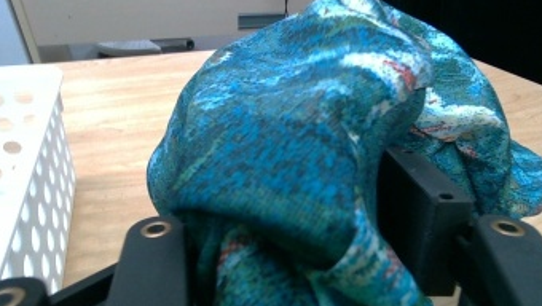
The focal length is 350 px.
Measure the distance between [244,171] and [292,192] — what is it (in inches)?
0.41

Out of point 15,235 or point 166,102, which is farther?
point 166,102

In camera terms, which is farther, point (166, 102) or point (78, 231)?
point (166, 102)

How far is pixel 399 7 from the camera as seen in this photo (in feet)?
4.113

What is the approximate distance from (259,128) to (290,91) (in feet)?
0.040

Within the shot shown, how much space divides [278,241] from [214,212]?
0.014m

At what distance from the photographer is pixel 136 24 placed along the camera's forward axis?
4.263 ft

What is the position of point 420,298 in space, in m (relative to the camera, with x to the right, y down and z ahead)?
(0.030, 0.029, 0.068)

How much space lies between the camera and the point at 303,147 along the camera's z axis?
68mm

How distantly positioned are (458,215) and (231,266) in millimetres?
49

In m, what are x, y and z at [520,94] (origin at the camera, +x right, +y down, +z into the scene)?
(0.287, -0.067, 0.391)

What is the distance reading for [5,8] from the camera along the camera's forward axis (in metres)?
1.110

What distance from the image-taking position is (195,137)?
77mm

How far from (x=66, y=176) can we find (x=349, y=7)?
0.174m

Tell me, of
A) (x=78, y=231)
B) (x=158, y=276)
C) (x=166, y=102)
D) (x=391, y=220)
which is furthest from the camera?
(x=166, y=102)

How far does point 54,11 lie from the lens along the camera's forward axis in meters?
1.188

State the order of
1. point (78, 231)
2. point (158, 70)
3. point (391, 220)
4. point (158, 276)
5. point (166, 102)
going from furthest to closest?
point (158, 70) → point (166, 102) → point (78, 231) → point (391, 220) → point (158, 276)

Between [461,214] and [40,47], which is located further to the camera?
[40,47]

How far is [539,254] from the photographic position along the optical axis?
63mm

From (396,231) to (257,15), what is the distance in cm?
147.6

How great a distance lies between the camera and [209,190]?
6.9 cm

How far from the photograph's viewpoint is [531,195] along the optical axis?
4.11 inches

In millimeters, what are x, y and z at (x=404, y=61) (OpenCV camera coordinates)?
(32, -22, 82)
